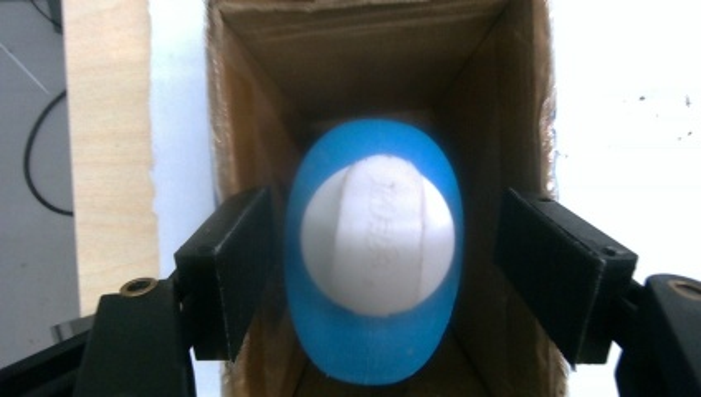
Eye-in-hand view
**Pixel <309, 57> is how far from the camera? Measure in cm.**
Pixel <309, 57> sits about 14.0cm away.

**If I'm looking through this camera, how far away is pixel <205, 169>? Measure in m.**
Looks like 0.286m.

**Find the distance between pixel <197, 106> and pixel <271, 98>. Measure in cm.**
~16.0cm

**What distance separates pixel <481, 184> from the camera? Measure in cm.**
Depth: 15.1cm.

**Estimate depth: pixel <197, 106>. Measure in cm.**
Pixel <197, 106> sits about 28.8cm away.

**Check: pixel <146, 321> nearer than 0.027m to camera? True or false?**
false

